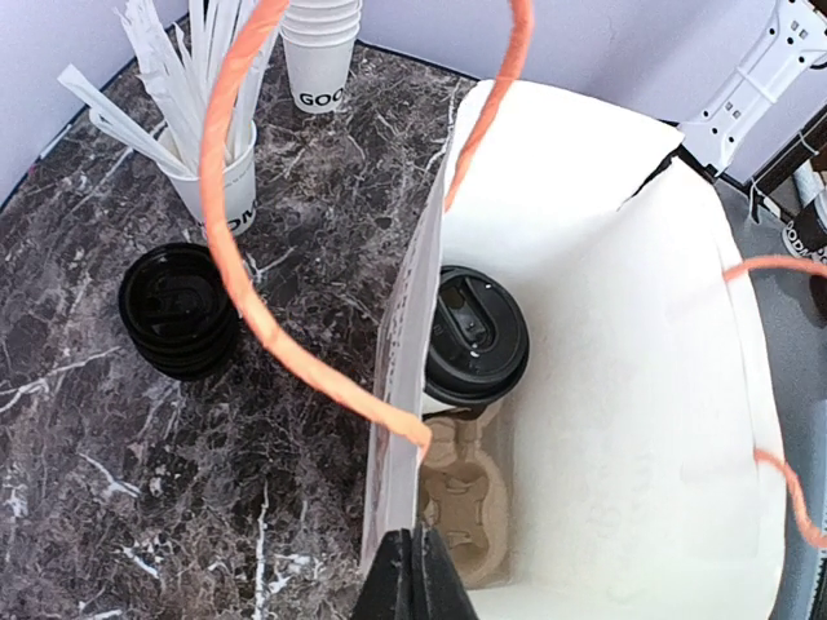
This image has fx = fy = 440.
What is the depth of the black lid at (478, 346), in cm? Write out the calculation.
True span ≈ 7.6 cm
Edges: (470, 405), (489, 279)
Span in pixels = sqrt((489 - 470)^2 + (405 - 279)^2) = 127 px
Distance = focal length * true span / span in pixels = 440 * 7.6 / 127 = 26.3 cm
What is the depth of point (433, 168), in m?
0.485
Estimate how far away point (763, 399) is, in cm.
16.5
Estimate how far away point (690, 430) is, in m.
0.189
